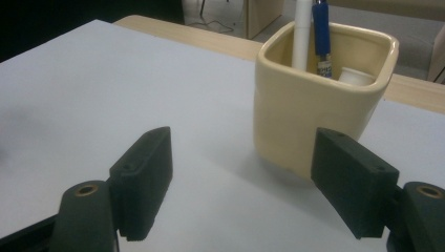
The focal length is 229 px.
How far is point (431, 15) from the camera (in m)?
1.215
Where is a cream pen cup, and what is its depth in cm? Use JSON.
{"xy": [315, 105], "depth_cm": 14.8}
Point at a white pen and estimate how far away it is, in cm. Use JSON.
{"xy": [301, 32], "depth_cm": 18.3}
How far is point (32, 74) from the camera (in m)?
0.385
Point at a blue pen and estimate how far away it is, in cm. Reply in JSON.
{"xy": [320, 32], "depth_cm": 18.1}
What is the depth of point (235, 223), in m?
0.193
